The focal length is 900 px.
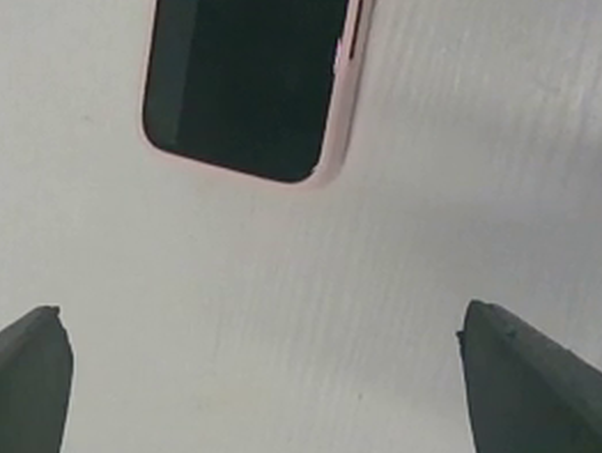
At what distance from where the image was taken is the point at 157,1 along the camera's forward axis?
0.29 meters

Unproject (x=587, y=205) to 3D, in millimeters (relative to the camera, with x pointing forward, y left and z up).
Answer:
(250, -79, 6)

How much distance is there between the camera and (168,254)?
31.7 cm

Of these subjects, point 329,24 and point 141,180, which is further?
point 141,180

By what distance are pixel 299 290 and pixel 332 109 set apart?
2.44 inches

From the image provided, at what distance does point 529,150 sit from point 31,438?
0.17 metres

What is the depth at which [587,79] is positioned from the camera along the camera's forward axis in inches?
9.69

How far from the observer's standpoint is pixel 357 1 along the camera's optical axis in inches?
10.37

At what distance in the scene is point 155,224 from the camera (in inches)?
12.51

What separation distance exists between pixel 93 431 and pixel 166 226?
89mm

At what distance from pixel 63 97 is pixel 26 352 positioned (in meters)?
0.23

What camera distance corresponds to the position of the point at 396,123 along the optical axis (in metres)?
0.27

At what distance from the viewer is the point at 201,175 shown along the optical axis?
307mm

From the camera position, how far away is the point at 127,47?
1.033ft

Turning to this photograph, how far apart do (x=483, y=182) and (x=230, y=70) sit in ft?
0.28

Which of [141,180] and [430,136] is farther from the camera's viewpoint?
[141,180]

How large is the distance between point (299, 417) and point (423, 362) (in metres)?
0.05

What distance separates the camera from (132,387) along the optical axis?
331mm

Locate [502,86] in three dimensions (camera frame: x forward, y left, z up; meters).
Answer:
(0.257, -0.057, 0.040)

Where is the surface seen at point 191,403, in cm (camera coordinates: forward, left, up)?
(31.9, 3.9, -6.3)

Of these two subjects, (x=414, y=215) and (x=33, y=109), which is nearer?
(x=414, y=215)
